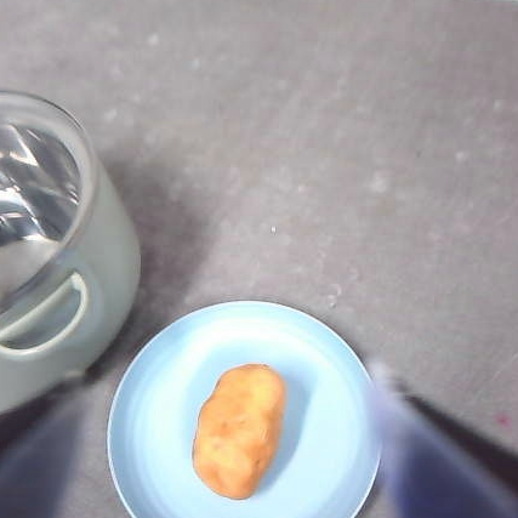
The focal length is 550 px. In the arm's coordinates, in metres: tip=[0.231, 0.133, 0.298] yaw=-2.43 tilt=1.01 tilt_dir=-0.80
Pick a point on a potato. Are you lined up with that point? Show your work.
Potato: at (238, 430)
Spot straight below the gripper: below the image
Gap right in the image ≈ -0.013 m
Gap up in the image ≈ 0.078 m
Image right, in the arm's axes = (cos(yaw), sin(yaw)) = (cos(-2.43), sin(-2.43)) = (-0.757, -0.653)
Image up, in the arm's axes = (-sin(yaw), cos(yaw)) = (0.653, -0.757)
Move = gap right × image right + gap up × image up = -0.013 × (-0.757, -0.653) + 0.078 × (0.653, -0.757) = (0.061, -0.051) m
Target = tip + move = (0.231, 0.133) + (0.061, -0.051) = (0.292, 0.082) m
Length of the move = √(0.061² + (-0.051)²) = 0.080 m
Lined up (within 0.02 m)? 0.080 ≥ 0.02, so no
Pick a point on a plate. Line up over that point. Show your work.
Plate: at (161, 443)
Spot straight below the gripper: below the image
Gap right in the image ≈ -0.075 m
Gap up in the image ≈ 0.091 m
Image right, in the arm's axes = (cos(yaw), sin(yaw)) = (cos(-2.43), sin(-2.43)) = (-0.757, -0.653)
Image up, in the arm's axes = (-sin(yaw), cos(yaw)) = (0.653, -0.757)
Move = gap right × image right + gap up × image up = -0.075 × (-0.757, -0.653) + 0.091 × (0.653, -0.757) = (0.116, -0.020) m
Target = tip + move = (0.231, 0.133) + (0.116, -0.020) = (0.347, 0.113) m
Length of the move = √(0.116² + (-0.020)²) = 0.118 m
Lined up already (within 0.02 m)? 0.118 ≥ 0.02, so no
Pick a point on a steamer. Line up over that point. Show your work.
Steamer: at (95, 296)
Spot straight below the gripper: below the image
Gap right in the image ≈ -0.115 m
Gap up in the image ≈ 0.171 m
Image right, in the arm's axes = (cos(yaw), sin(yaw)) = (cos(-2.43), sin(-2.43)) = (-0.757, -0.653)
Image up, in the arm's axes = (-sin(yaw), cos(yaw)) = (0.653, -0.757)
Move = gap right × image right + gap up × image up = -0.115 × (-0.757, -0.653) + 0.171 × (0.653, -0.757) = (0.199, -0.054) m
Target = tip + move = (0.231, 0.133) + (0.199, -0.054) = (0.430, 0.079) m
Length of the move = √(0.199² + (-0.054)²) = 0.206 m
Lined up already (within 0.02 m)? 0.206 ≥ 0.02, so no
